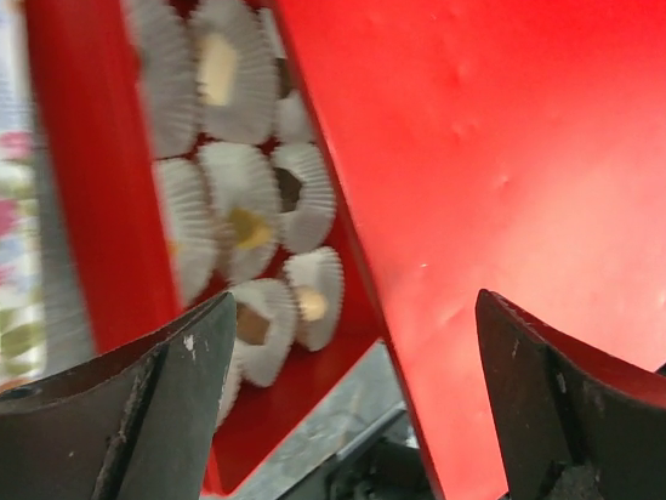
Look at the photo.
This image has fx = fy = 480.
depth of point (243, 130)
12 in from the camera.
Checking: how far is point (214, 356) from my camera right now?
5 in or so.
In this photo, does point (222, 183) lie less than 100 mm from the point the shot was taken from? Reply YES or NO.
NO
